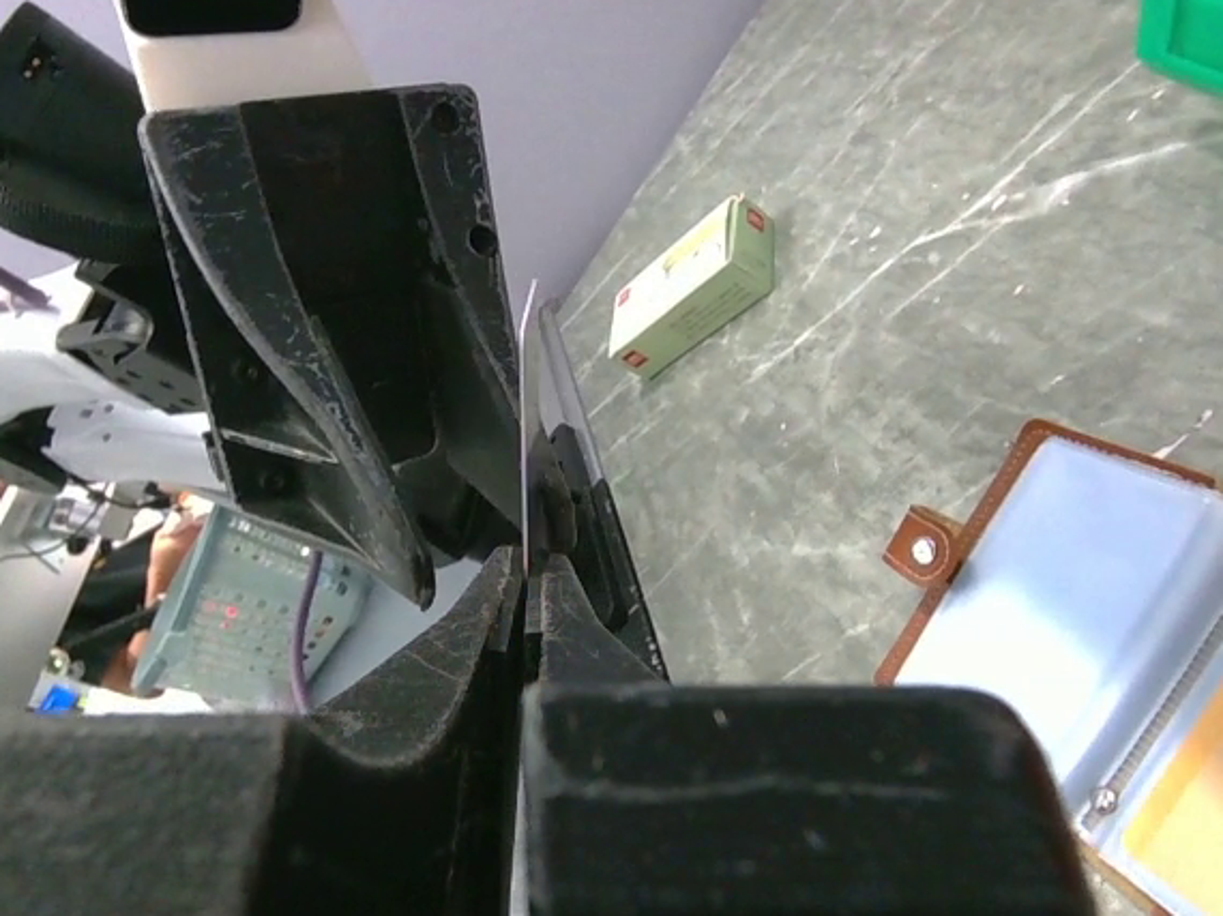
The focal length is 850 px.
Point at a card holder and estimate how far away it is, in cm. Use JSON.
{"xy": [1080, 597], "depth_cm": 23.5}
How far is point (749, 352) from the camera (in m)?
0.455
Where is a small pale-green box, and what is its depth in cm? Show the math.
Location: (713, 275)
Edge pixels: (615, 359), (771, 225)
Apparent size = sqrt((771 - 615)^2 + (359 - 225)^2) = 206 px
Actual size: about 12.0 cm
Depth = focal length * actual size / apparent size = 850 * 12.0 / 206 = 49.5 cm
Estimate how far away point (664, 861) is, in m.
0.030
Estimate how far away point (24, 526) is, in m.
0.946
